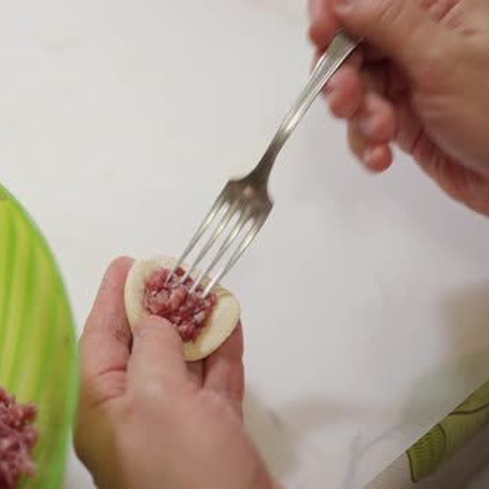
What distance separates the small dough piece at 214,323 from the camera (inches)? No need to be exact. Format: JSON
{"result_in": 19}
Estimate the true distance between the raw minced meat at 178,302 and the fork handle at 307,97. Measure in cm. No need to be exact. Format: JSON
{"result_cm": 12}
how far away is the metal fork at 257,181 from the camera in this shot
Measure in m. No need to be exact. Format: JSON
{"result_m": 0.52}
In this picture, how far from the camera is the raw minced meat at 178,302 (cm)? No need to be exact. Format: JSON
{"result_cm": 49}
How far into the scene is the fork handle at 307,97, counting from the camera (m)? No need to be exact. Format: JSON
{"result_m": 0.51}
